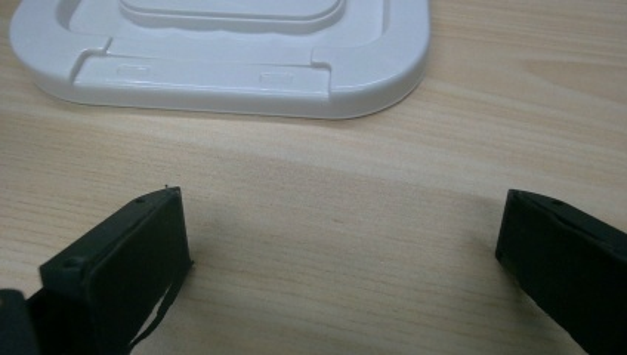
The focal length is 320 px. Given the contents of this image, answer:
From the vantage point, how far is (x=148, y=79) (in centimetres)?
11.6

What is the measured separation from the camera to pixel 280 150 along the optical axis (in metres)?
0.115

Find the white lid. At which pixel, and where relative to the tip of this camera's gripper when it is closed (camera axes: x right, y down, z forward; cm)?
[222, 51], offset (-4.5, -5.7, 1.6)

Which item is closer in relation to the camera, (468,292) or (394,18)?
(468,292)

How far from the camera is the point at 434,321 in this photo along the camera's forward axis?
89 mm

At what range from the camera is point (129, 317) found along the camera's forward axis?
2.37 inches

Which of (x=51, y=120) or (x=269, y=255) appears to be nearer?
(x=269, y=255)

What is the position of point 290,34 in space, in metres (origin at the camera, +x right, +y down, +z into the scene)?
(-0.009, -0.058, 0.131)

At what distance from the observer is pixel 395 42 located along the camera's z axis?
0.401 ft

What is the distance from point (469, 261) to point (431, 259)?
0.038 feet

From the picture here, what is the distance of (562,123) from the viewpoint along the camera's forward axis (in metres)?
0.120

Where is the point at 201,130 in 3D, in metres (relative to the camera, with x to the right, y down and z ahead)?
(-0.041, -0.017, 0.118)

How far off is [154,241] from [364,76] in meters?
0.085

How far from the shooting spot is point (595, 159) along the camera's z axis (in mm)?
113

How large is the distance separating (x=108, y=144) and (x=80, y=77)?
0.027m

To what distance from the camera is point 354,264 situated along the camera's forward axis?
9.7cm

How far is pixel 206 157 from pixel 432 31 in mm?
112

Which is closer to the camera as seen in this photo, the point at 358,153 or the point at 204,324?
the point at 204,324
